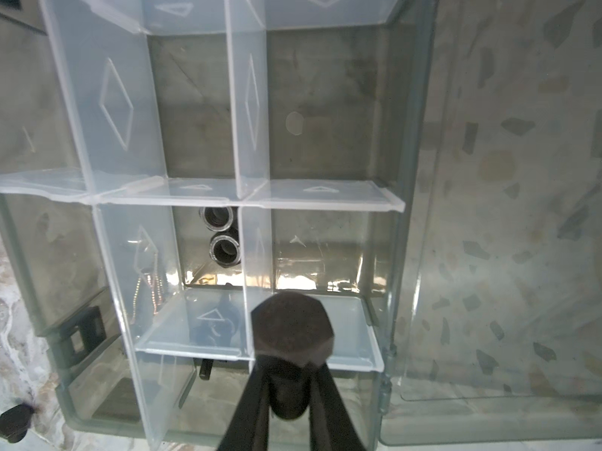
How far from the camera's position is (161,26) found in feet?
0.40

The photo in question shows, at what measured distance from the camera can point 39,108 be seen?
15.1 cm

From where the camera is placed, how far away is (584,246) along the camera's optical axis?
0.15 m

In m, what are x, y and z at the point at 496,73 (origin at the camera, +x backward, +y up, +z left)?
(-0.131, 0.072, -0.098)

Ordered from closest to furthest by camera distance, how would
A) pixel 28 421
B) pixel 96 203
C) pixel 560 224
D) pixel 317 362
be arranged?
pixel 317 362 < pixel 96 203 < pixel 560 224 < pixel 28 421

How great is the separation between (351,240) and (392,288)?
44 millimetres

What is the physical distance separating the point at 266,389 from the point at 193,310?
3.93 inches

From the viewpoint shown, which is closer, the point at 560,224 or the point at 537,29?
the point at 537,29

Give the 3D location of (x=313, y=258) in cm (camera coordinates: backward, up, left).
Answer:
(-16.8, -2.0, -0.8)

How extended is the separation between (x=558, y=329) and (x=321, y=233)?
16.4cm

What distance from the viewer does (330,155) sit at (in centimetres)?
14.7

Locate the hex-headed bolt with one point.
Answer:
[292,335]

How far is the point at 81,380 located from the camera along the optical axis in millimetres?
164

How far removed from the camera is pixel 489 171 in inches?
5.72

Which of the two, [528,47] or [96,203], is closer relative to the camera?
[96,203]

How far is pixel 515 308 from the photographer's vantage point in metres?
0.17

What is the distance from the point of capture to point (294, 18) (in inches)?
5.06

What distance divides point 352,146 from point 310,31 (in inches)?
2.31
